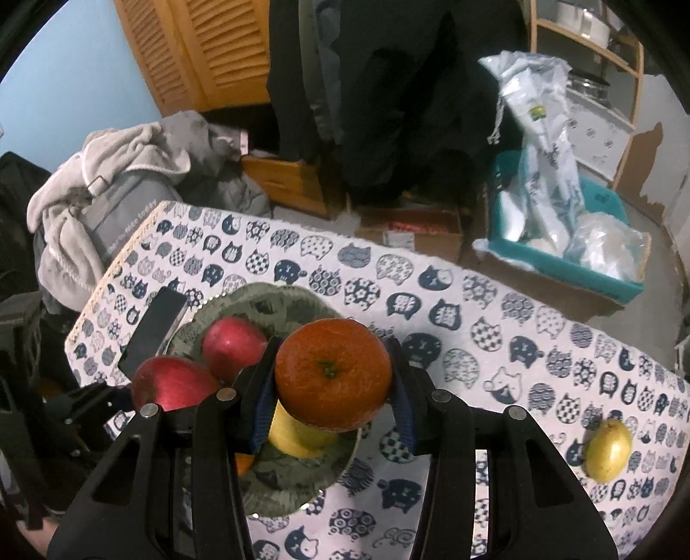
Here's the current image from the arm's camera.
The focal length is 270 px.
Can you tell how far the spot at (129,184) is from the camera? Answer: 41.4 centimeters
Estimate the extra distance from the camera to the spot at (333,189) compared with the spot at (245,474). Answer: 59.0 centimeters
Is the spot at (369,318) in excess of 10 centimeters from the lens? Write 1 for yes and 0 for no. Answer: 1
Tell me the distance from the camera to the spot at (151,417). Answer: 5.8 centimeters
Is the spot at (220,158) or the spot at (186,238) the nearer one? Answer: the spot at (186,238)
